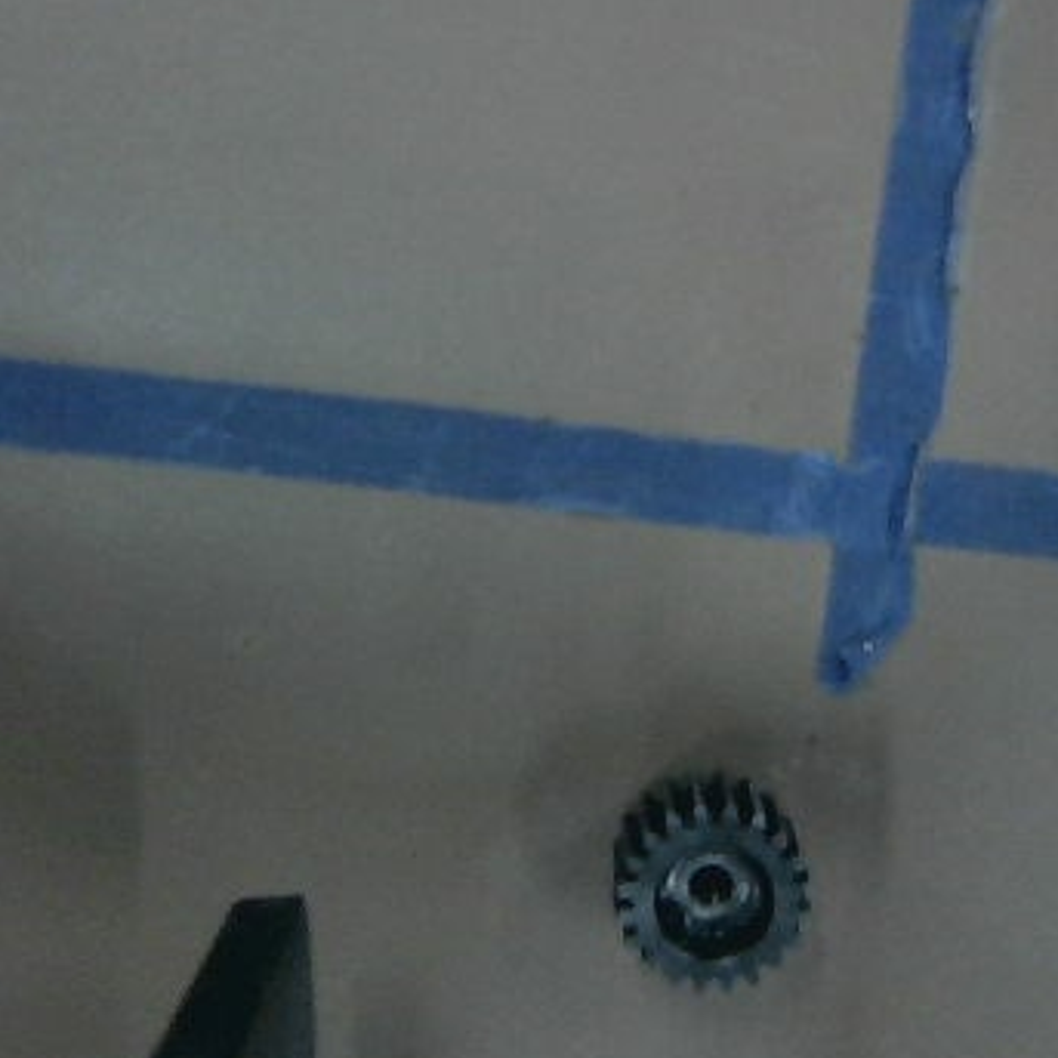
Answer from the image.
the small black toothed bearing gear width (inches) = 0.8
